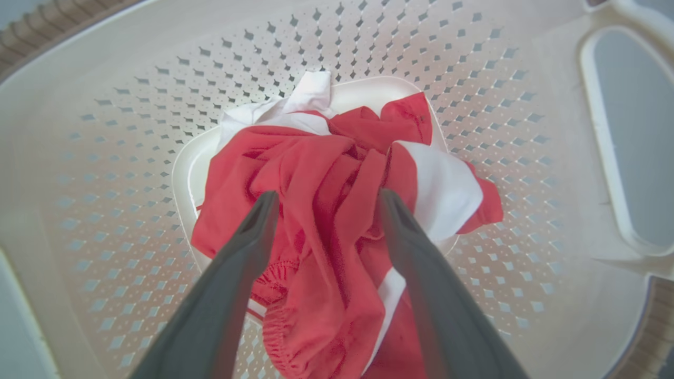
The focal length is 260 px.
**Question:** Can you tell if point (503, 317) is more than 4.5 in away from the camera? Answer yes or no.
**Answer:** Yes

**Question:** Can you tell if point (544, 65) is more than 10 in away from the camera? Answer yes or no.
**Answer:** No

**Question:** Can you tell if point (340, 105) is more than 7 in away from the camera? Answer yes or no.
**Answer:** Yes

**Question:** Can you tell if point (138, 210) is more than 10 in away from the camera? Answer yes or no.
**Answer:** No

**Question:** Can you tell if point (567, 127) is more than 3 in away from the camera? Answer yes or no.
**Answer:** Yes

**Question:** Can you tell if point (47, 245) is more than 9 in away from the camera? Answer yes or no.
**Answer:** No

